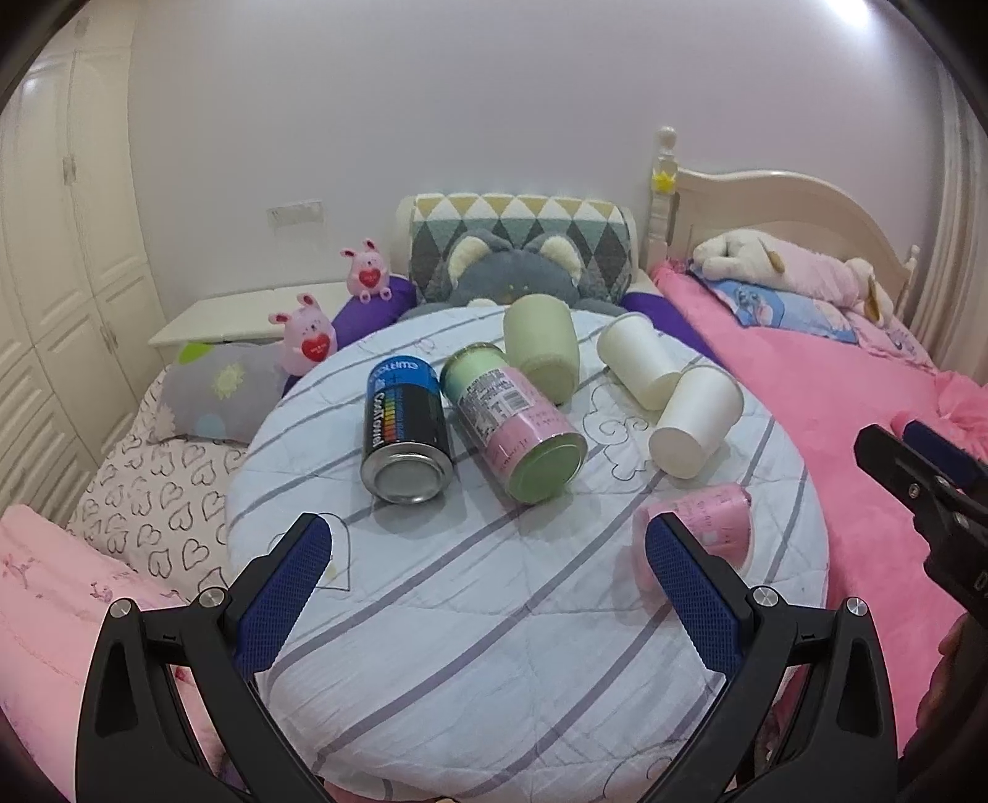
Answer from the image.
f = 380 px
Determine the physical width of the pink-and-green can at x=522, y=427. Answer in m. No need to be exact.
0.06m.

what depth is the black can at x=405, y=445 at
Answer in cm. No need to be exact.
24cm.

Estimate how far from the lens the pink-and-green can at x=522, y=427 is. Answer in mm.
252mm.

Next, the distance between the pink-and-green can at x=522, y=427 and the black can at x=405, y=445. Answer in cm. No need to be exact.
8cm.

